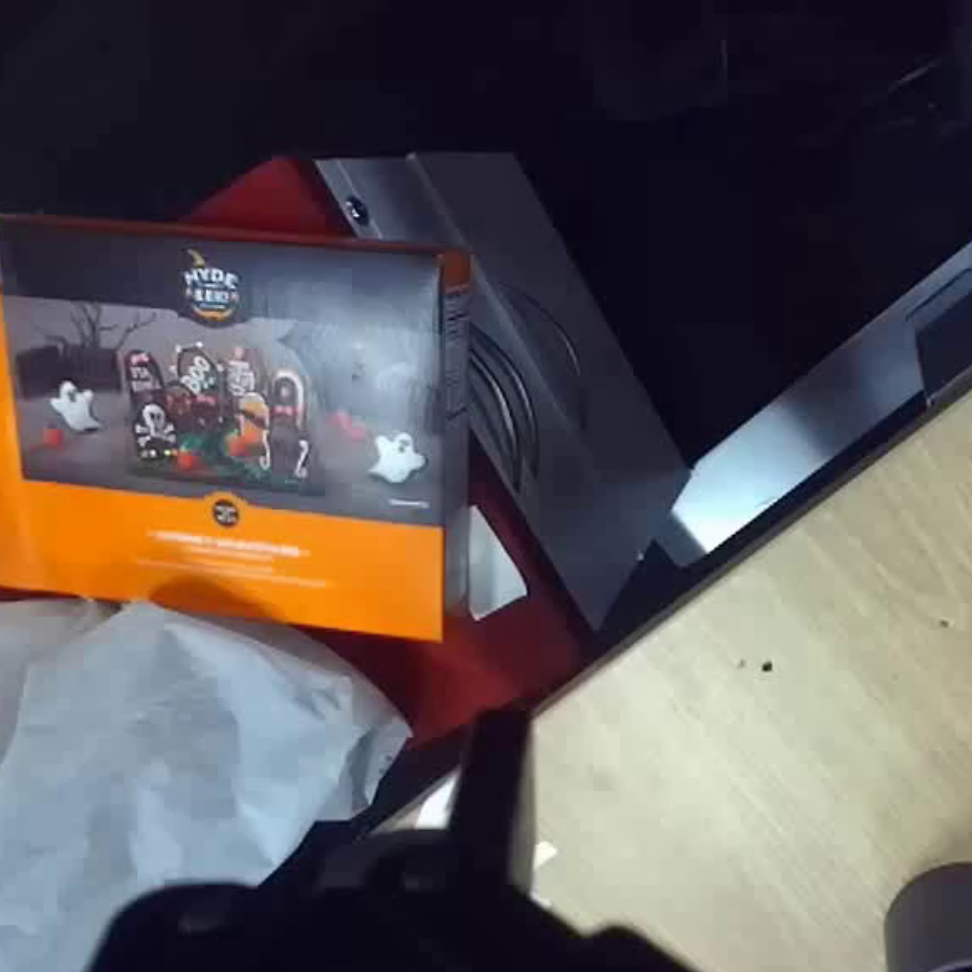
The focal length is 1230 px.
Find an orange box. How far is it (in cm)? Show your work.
Location: (203, 374)
Edge pixels: (177, 607), (206, 231)
Span in pixels = √((206 - 177)² + (607 - 231)²) = 377 px
Actual span ≈ 26.2 cm
Depth = focal length · actual span / span in pixels = 1230 · 26.2 / 377 = 85.5 cm
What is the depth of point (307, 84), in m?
1.346
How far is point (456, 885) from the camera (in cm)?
11.3
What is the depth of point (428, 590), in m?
0.841
